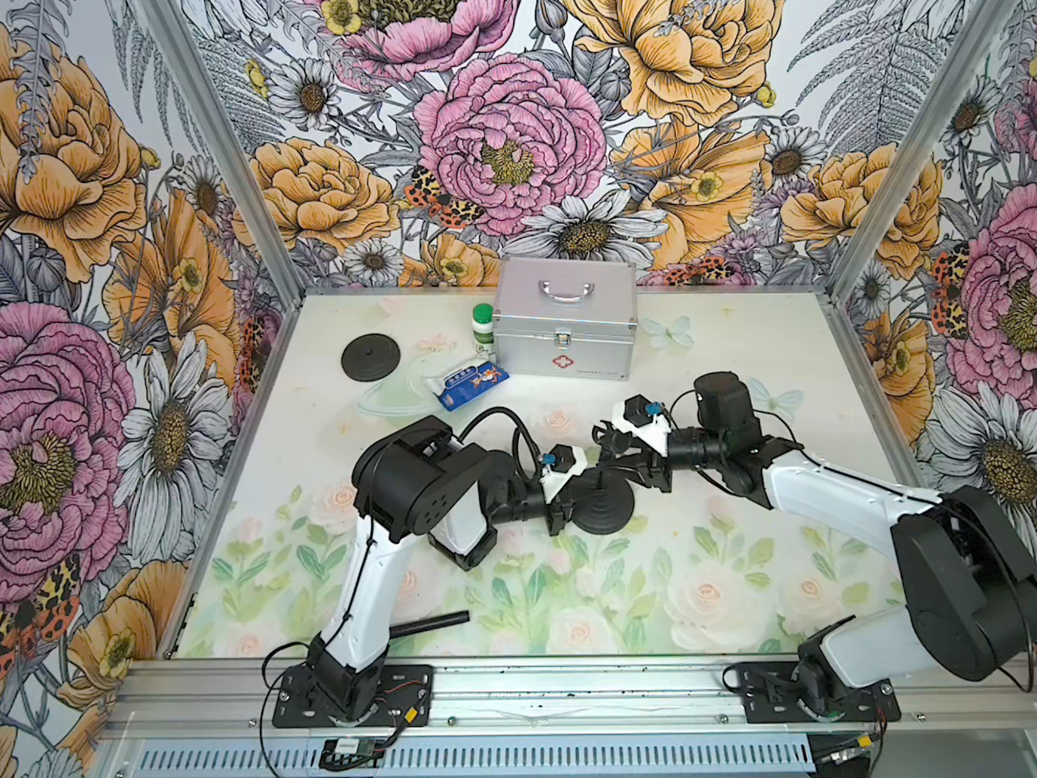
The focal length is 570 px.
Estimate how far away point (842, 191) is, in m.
1.09
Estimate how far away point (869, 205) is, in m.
1.12
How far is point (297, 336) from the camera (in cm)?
116.4
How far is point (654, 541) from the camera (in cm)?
89.0
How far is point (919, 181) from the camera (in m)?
1.01
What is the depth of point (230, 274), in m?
1.04
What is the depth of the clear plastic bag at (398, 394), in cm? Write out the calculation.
Real size: about 14.5 cm
Opposite edges: (361, 394), (435, 394)
Apparent size = 435 - 361 = 74 px
Distance from the camera = focal length * real size / apparent size = 570 * 14.5 / 74 = 111.7 cm
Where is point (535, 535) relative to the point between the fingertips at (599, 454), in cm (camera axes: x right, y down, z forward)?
-9.4, 14.0, 6.5
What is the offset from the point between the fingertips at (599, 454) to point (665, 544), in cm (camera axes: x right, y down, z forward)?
10.7, 15.0, 5.2
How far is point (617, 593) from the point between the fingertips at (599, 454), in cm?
21.1
